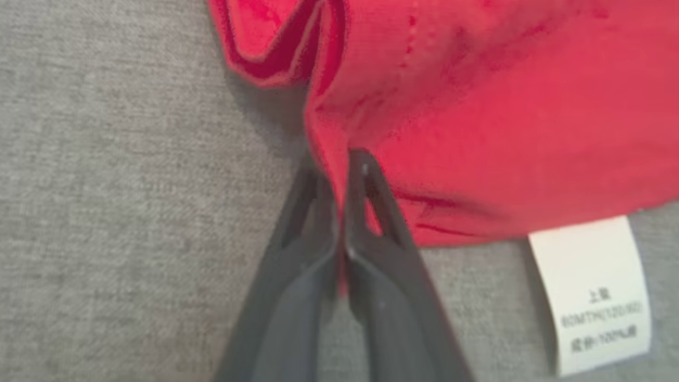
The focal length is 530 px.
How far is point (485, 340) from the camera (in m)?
0.114
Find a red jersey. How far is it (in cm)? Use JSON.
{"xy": [579, 39], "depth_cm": 15.4}
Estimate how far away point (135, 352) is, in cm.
9.8
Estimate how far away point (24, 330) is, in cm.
9.5
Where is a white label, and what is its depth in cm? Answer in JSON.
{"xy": [596, 293], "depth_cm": 12.1}
